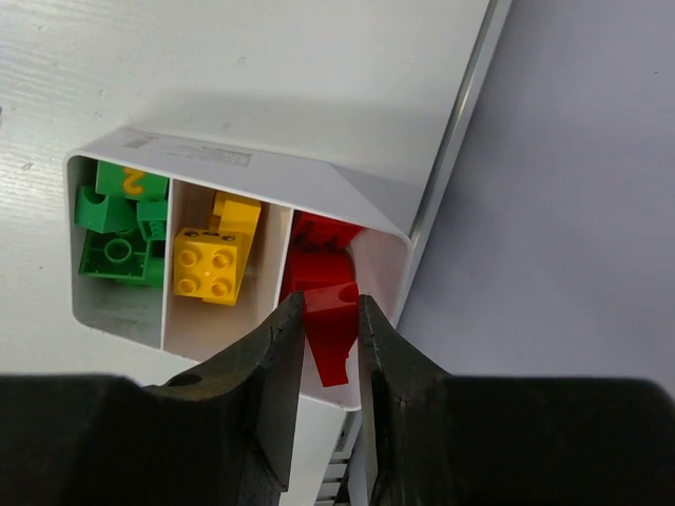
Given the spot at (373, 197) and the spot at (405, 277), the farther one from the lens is the spot at (373, 197).
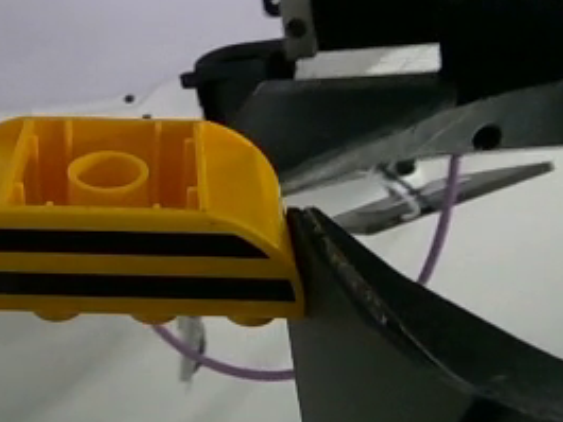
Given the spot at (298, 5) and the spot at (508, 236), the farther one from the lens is the spot at (508, 236).
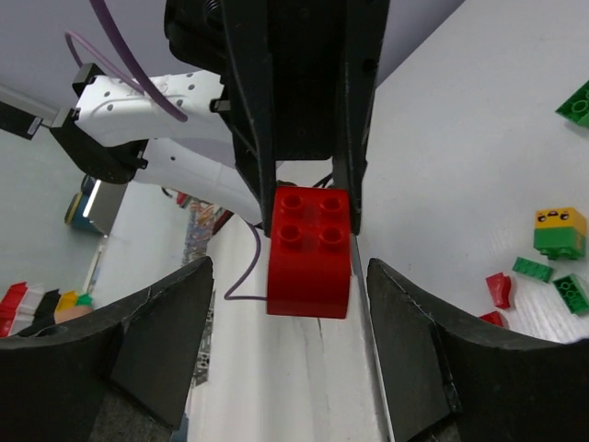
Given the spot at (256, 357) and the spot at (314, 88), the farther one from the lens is the spot at (256, 357).
